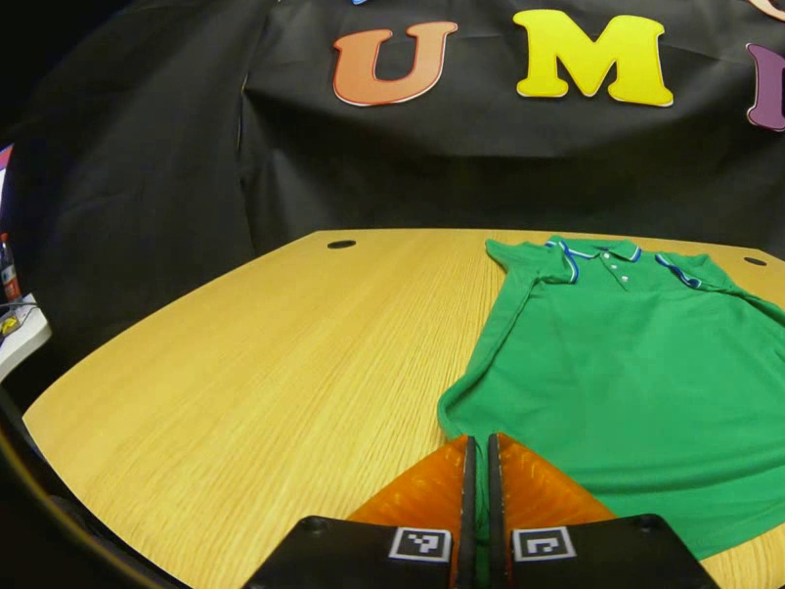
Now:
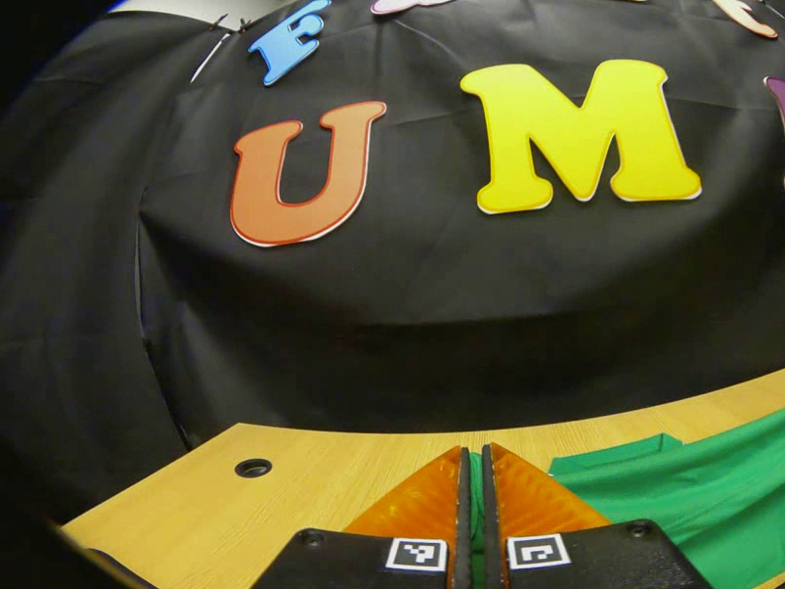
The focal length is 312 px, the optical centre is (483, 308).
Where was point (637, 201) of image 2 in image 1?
[625, 101]
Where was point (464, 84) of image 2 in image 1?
[516, 18]
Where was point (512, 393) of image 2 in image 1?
[526, 206]
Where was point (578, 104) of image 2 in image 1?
[593, 39]
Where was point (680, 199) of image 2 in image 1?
[656, 105]
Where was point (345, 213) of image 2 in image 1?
[425, 88]
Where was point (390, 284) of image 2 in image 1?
[455, 130]
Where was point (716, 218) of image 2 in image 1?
[680, 120]
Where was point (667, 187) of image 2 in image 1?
[647, 96]
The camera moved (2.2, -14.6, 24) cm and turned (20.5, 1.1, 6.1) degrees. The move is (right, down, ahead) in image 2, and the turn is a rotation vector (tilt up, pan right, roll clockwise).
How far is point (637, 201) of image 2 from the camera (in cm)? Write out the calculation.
Match in image 1: (625, 101)
Lens distortion: too large to triangulate
Depth ≈ 36.1 cm
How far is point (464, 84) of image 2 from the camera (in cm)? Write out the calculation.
Match in image 1: (516, 18)
Lens distortion: too large to triangulate
Depth ≈ 36.8 cm
